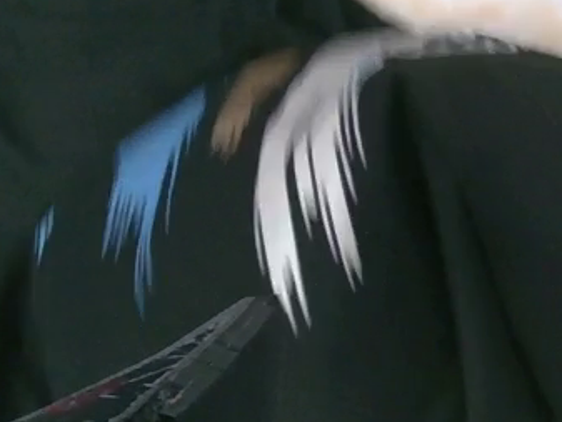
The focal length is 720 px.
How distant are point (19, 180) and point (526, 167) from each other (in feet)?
0.726

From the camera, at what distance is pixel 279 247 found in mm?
238

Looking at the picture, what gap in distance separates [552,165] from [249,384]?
6.58 inches

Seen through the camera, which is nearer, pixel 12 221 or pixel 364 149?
pixel 364 149

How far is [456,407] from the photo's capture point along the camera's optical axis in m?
0.260

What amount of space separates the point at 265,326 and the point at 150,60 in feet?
0.750

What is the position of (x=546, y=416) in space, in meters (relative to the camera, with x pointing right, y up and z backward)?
(0.104, -0.082, -0.271)

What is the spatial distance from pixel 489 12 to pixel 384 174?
11.9 cm

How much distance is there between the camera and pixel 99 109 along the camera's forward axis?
1.131 ft

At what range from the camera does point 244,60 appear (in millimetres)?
325

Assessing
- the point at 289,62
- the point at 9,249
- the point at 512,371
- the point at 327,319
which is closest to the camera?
the point at 327,319

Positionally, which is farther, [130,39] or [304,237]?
[130,39]

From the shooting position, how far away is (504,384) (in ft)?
0.845

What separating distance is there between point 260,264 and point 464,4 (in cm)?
15.6

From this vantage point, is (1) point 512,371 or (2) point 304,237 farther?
(1) point 512,371

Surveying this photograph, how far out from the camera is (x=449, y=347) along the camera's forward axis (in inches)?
9.98

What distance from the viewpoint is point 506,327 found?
0.854 ft

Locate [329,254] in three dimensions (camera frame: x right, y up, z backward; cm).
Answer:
(1.6, -1.4, -23.4)

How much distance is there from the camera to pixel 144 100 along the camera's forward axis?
33.9cm

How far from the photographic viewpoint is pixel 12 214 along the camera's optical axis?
344 millimetres

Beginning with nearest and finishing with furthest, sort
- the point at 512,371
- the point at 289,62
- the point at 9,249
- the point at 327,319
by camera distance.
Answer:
the point at 327,319 < the point at 512,371 < the point at 289,62 < the point at 9,249

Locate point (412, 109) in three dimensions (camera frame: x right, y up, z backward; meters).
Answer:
(0.046, 0.035, -0.248)

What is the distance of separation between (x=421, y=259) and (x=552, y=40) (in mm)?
130
